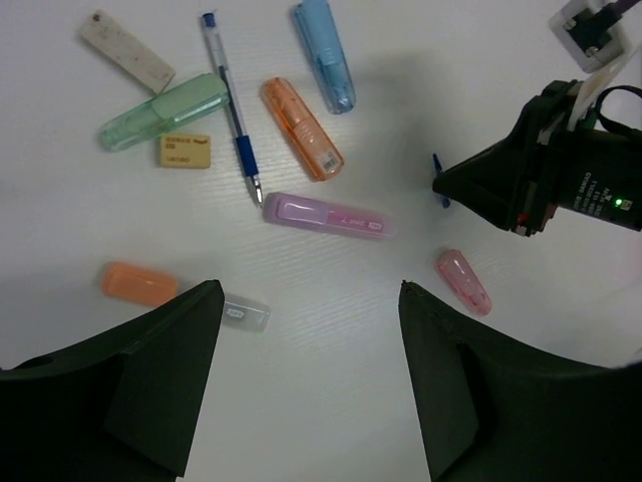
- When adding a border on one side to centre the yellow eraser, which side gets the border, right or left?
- Left
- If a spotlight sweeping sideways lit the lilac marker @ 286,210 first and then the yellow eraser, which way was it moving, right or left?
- Left
